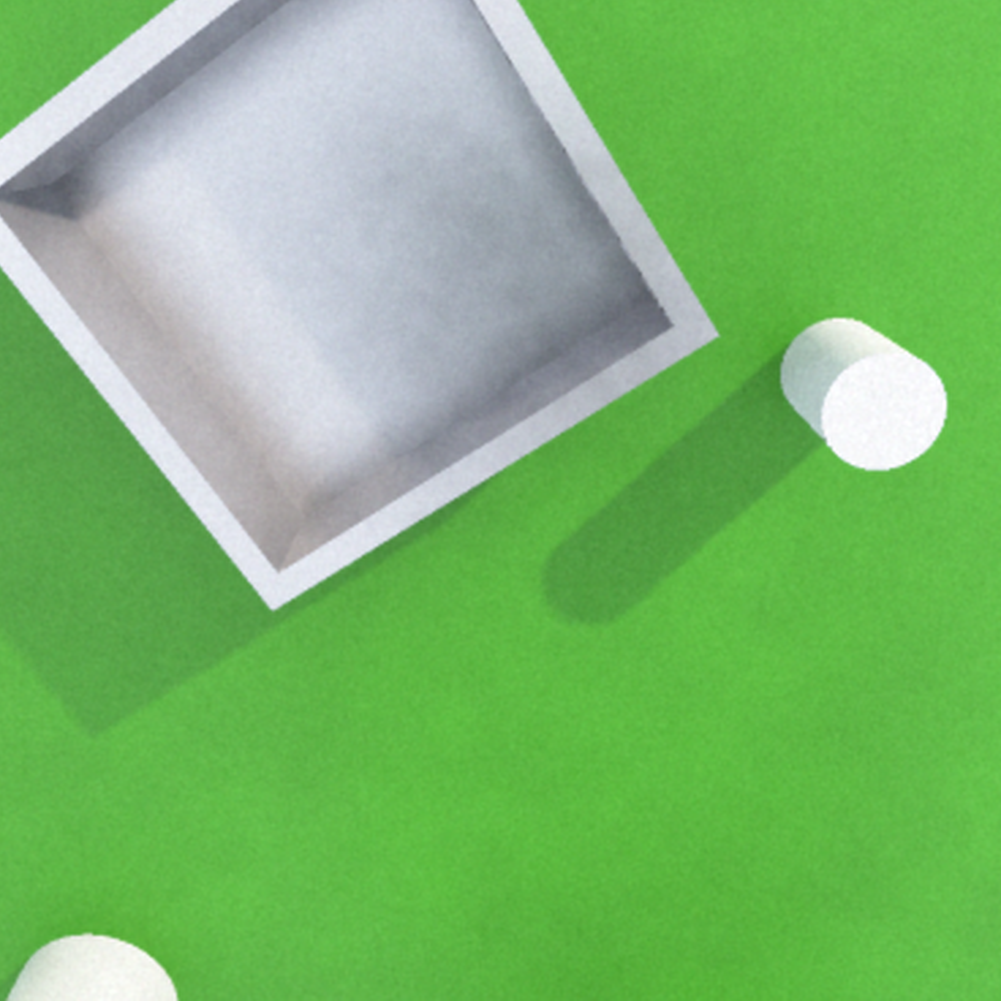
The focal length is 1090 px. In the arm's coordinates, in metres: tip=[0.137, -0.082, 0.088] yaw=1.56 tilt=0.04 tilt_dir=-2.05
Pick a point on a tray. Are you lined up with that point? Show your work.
Tray: at (333, 248)
Where the gripper would land: (544, 440)
Offset right in the image ≈ -0.040 m
Offset up in the image ≈ 0.031 m
Image right, in the arm's axes = (cos(yaw), sin(yaw)) = (cos(1.56), sin(1.56)) = (0.011, 1.000)
Image up, in the arm's axes = (-sin(yaw), cos(yaw)) = (-1.000, 0.011)
Move = offset right × image right + offset up × image up = -0.040 × (0.011, 1.000) + 0.031 × (-1.000, 0.011) = (-0.031, -0.040) m
Goal = tip + move = (0.137, -0.082) + (-0.031, -0.040) = (0.106, -0.122) m
Length of the move = √((-0.031)² + (-0.040)²) = 0.051 m
Lined up (within 0.02 m)? 0.051 ≥ 0.02, so no
